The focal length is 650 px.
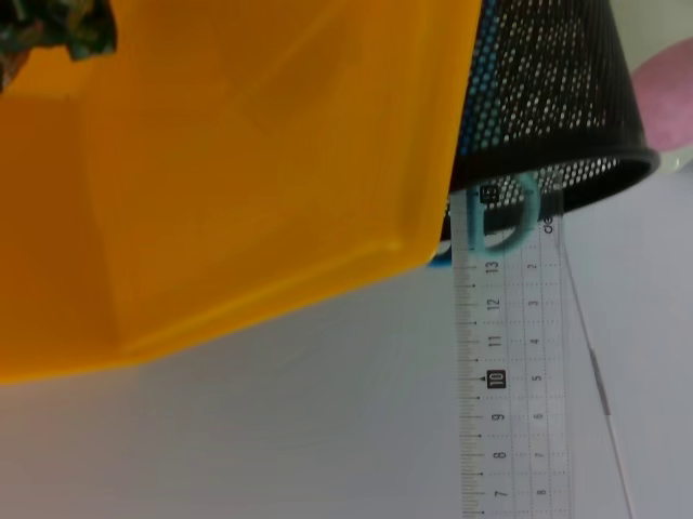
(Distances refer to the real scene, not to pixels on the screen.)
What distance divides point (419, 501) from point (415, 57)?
0.281 metres

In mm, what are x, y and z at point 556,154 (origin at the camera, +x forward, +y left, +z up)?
(150, -46, 25)

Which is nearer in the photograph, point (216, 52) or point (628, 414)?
point (216, 52)

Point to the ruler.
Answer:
(509,378)

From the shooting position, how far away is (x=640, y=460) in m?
0.494

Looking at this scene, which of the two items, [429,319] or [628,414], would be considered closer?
[429,319]

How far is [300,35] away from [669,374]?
50.1 centimetres

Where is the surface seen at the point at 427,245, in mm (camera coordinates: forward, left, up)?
(140, -16, 3)

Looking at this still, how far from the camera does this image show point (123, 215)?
26.5 cm

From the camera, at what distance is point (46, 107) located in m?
0.280

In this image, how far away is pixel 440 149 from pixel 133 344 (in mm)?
180

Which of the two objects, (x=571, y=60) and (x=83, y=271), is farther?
(x=83, y=271)

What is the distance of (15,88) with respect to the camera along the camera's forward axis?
0.893 feet

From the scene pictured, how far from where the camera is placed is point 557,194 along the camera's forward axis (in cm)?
20.0

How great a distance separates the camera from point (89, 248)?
0.905ft

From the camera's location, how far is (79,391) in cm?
27.6

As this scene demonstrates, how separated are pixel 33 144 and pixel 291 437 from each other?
17.6 centimetres

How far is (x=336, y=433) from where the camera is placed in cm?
33.7
